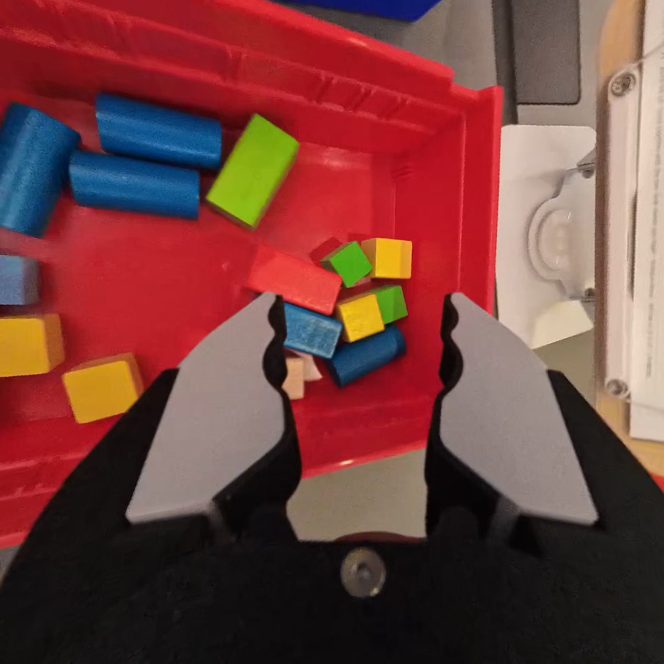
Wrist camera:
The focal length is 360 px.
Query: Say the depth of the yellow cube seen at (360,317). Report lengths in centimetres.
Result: 26.6 cm
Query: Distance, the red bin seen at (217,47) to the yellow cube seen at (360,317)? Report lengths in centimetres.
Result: 17.2 cm
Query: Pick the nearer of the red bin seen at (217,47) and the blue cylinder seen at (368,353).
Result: the red bin
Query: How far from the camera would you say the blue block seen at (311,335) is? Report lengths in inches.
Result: 10.0 in
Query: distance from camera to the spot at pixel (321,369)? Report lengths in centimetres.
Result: 28.8 cm
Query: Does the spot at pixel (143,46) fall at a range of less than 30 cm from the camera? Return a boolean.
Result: true
